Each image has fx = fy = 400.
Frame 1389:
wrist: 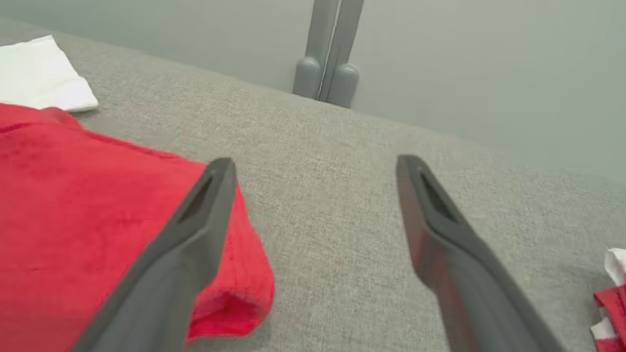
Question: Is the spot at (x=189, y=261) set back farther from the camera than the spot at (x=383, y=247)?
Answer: No

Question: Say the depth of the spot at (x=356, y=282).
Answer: 237 millimetres

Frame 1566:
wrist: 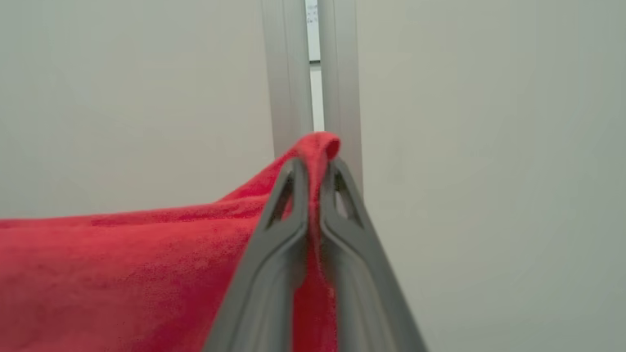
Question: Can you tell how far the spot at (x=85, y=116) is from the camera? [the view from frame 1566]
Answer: 376 millimetres

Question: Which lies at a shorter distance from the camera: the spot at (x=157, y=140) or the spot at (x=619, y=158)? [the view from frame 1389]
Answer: The spot at (x=157, y=140)

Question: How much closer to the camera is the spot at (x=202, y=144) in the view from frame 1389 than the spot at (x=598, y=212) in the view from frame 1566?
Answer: 63 millimetres

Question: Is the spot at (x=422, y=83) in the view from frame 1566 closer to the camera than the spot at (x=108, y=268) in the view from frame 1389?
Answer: No

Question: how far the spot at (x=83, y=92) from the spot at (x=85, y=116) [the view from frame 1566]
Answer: 23 millimetres

